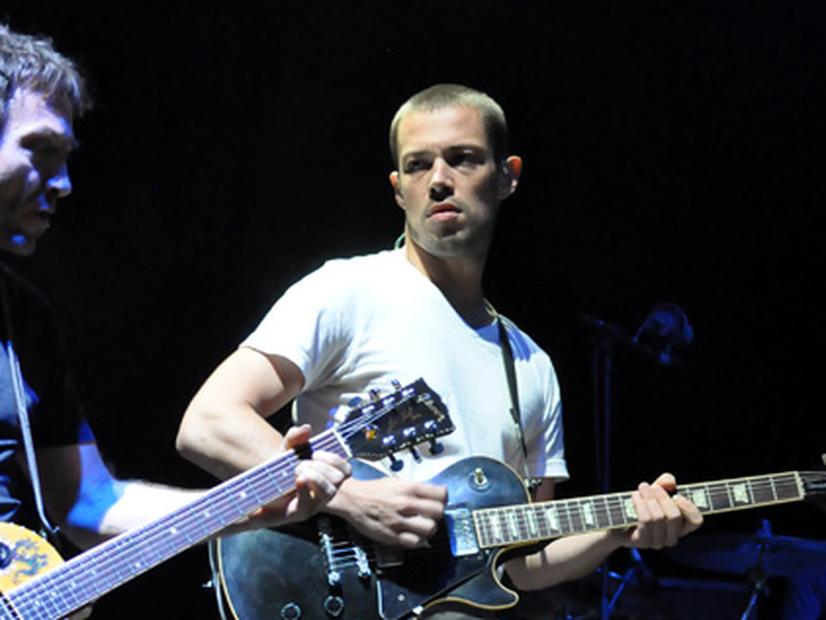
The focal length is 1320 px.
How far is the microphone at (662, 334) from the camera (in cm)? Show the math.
Opposite edges: (683, 310), (649, 354)
True span across the view ≈ 24.2 cm
Span in the image = √((683 − 649)² + (354 − 310)²) = 56 px
Distance = focal length × true span ÷ span in the image = 1320 × 24.2 ÷ 56 = 570.4 cm
